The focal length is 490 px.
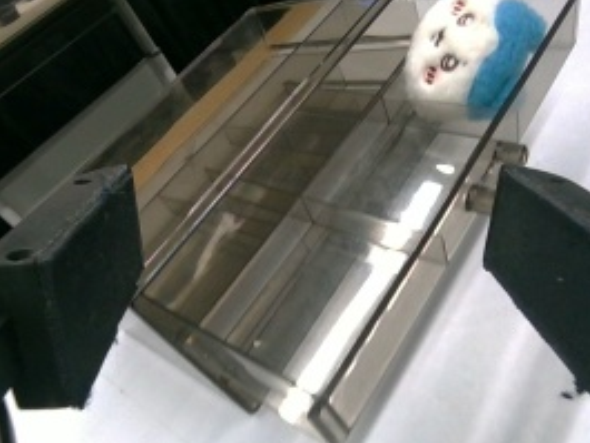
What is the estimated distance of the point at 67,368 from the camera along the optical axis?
0.076m

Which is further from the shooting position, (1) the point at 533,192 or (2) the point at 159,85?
(2) the point at 159,85

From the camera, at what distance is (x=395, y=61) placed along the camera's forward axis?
0.306 m

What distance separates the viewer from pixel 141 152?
31.7cm

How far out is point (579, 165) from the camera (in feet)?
0.894

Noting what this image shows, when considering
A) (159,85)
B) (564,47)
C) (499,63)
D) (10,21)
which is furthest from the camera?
(159,85)

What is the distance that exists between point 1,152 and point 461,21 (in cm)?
160.1

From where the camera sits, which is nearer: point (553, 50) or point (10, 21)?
point (553, 50)

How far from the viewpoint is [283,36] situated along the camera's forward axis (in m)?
0.358

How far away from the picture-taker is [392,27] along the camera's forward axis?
292 millimetres

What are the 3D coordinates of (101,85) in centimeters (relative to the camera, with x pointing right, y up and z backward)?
(-67.6, 47.4, -168.0)

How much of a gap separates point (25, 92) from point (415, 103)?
5.232 feet

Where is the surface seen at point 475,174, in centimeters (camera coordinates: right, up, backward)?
(6.7, 1.7, -18.0)

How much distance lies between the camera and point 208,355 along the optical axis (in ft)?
0.653

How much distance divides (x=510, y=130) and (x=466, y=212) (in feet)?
0.143

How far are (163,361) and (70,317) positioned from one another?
23.5 cm

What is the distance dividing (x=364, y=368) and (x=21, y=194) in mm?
1650

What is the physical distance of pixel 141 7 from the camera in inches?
75.12

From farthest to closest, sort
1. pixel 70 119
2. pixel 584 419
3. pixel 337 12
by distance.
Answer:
pixel 70 119
pixel 337 12
pixel 584 419

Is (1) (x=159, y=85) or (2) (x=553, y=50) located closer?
(2) (x=553, y=50)

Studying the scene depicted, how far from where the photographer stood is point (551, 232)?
3.53 inches

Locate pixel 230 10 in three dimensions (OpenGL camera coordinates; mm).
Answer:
(-288, 941, -2154)

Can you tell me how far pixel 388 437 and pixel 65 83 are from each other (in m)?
1.686
